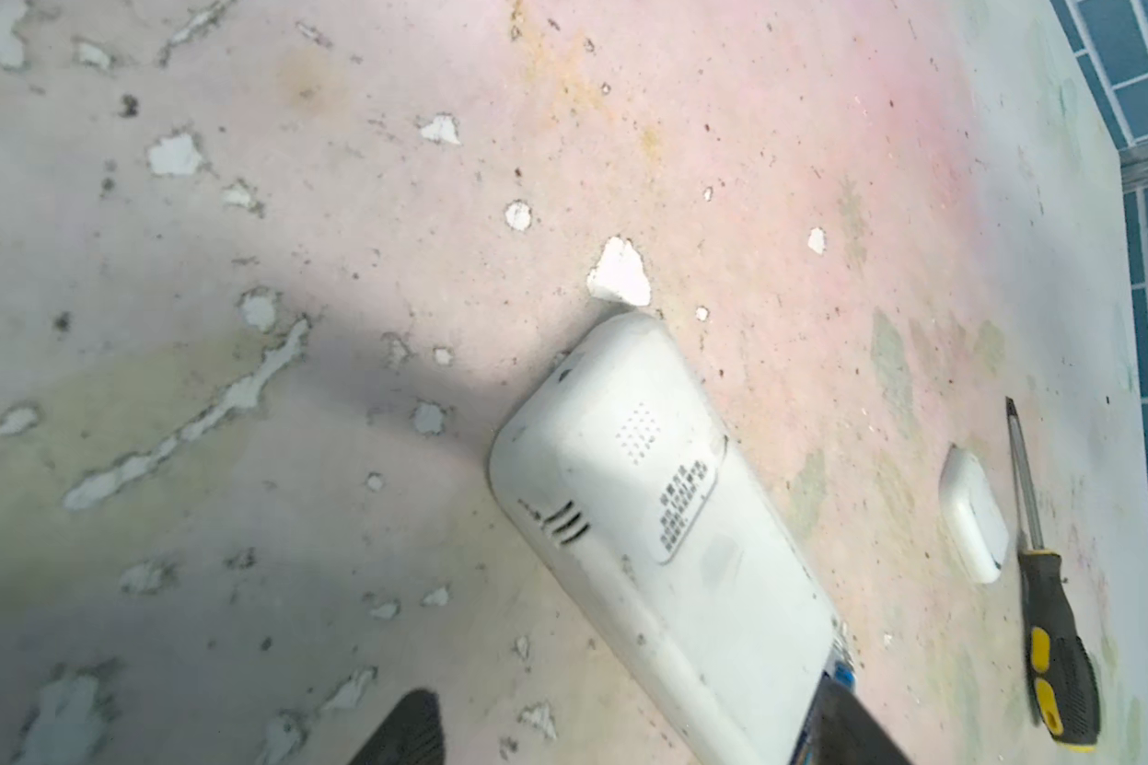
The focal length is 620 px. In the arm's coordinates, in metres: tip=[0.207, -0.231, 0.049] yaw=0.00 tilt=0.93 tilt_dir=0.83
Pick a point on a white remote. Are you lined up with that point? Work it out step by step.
White remote: at (668, 546)
Spot straight below the gripper: (478, 658)
Error right in the picture ≈ 0.038 m
Error up in the picture ≈ 0.018 m
Picture right, in the arm's axes = (cos(yaw), sin(yaw)) = (cos(0.00), sin(0.00)) = (1.000, 0.000)
Picture up, in the arm's axes = (-sin(yaw), cos(yaw)) = (0.000, 1.000)
Move = error right · picture right + error up · picture up = 0.038 · (1.000, 0.000) + 0.018 · (0.000, 1.000) = (0.038, 0.018) m
Goal = tip + move = (0.207, -0.231) + (0.038, 0.018) = (0.245, -0.213) m
Distance to move = √(0.038² + 0.018²) = 0.042 m
Lined up (within 0.02 m)? 0.042 ≥ 0.02, so no
